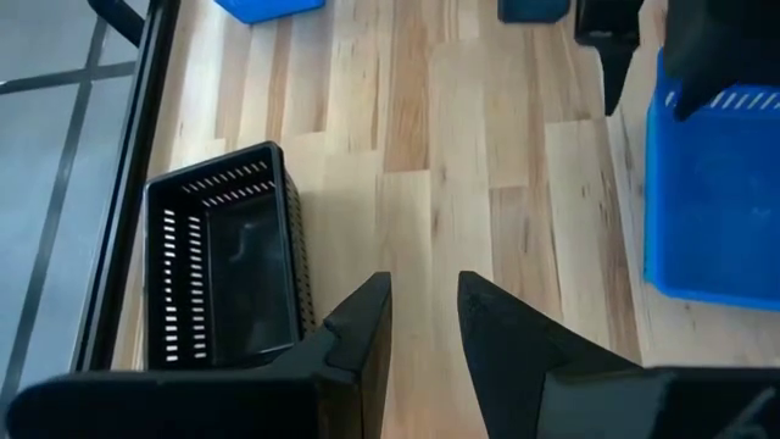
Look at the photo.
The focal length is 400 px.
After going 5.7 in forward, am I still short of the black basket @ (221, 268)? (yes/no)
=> Yes.
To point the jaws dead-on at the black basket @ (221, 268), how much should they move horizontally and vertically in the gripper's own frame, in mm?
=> Left by 149 mm, then down by 88 mm.
